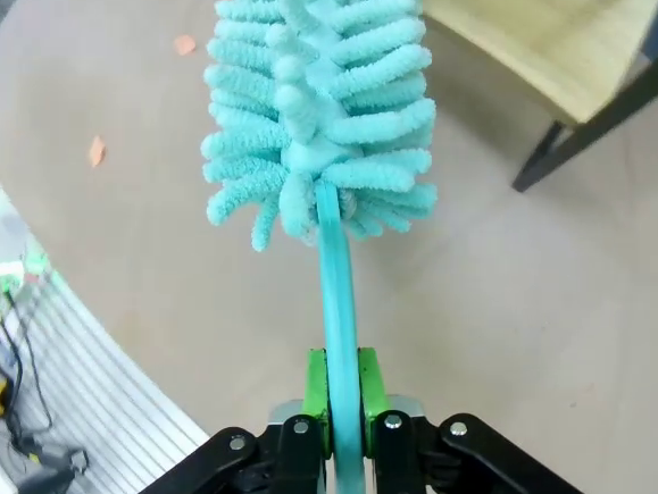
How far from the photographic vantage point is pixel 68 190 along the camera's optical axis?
0.417 meters

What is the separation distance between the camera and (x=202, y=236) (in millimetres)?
379

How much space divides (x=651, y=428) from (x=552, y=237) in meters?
0.229

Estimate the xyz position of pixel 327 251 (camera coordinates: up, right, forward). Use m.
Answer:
(-0.001, 0.000, 0.126)

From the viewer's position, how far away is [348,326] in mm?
120

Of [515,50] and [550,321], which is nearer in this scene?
[515,50]

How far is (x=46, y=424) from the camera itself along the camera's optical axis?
588 millimetres

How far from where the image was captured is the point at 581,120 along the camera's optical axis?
0.168 m

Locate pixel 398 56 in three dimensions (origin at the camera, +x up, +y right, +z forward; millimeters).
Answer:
(62, 23, 122)

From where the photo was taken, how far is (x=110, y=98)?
1.338 feet

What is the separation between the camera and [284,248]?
363mm

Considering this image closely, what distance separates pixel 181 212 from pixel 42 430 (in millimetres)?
594

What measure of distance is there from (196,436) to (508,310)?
0.462 m

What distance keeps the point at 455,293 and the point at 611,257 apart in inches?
6.00

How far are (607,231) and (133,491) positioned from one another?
0.766 m

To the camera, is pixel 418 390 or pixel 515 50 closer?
pixel 515 50

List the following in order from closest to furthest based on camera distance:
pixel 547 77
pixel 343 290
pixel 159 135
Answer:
pixel 343 290
pixel 547 77
pixel 159 135

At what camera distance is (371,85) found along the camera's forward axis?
0.413 ft

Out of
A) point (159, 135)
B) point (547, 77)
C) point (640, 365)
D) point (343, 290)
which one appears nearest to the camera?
point (343, 290)

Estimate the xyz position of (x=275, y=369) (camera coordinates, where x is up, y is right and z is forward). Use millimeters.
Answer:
(-113, -49, 362)

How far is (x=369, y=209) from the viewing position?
15.3 centimetres

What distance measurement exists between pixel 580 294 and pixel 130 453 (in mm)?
667
